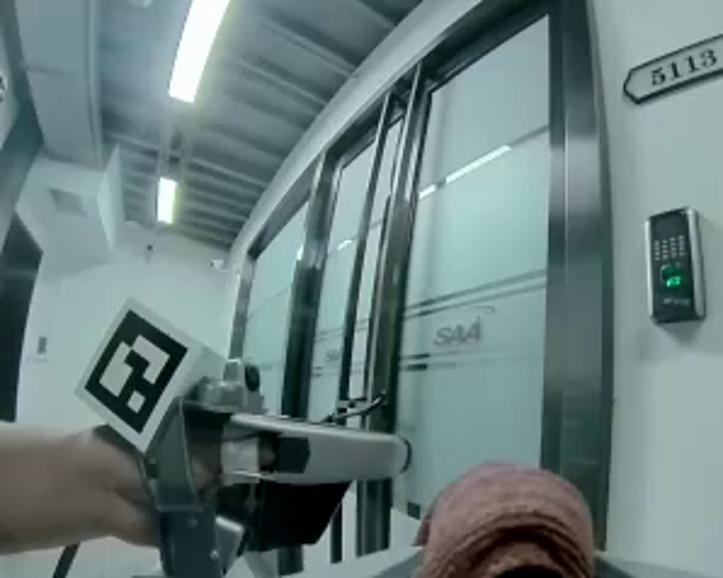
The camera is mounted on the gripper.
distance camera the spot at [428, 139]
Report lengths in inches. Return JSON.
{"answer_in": 58.4}
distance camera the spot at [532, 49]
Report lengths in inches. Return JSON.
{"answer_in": 41.7}
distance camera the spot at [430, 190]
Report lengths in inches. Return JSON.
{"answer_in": 52.5}
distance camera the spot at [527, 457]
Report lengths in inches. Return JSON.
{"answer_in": 25.7}
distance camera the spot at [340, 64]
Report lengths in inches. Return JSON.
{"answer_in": 106.0}
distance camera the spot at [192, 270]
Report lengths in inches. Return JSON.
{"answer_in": 219.2}
